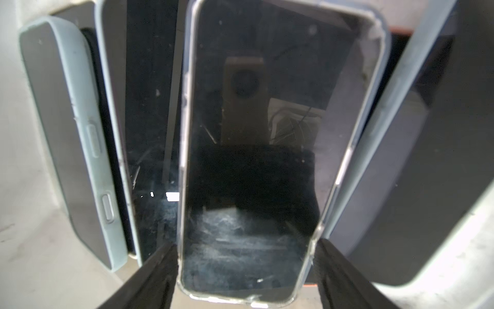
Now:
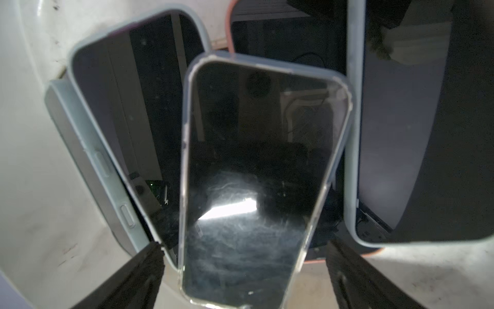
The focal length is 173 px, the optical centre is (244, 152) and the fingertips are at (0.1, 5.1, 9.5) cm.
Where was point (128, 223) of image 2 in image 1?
[106, 216]
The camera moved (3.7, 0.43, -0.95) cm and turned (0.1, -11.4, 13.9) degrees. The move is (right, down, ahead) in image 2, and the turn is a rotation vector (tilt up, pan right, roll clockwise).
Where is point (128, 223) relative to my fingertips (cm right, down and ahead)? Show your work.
In image 1: (106, 216)
Lens distortion: small
Corrected for the turn = (106, 216) rotated by (-0.1, 11.4, -13.9) degrees = (171, 233)
Parallax in x = 171 - 128 = 43 px
Pixels from centre = 171 - 244 = -73 px
Depth = (focal length * move right - pixels from centre * move ahead) / parallax = (173 * 3.7 - (-73) * (-0.95)) / 43 = (640.1 - 69.35) / 43 = 570.75 / 43 = 13.3 cm
Right of the camera ≈ -8.9 cm
Down from the camera ≈ 5.1 cm
From the fingertips = (right, down, depth) - fingertips = (-8.9, 5.1, 13.3) - (0.1, 5.1, 9.5) = (-9.0, 0.0, 3.8) cm
Between the fingers? no
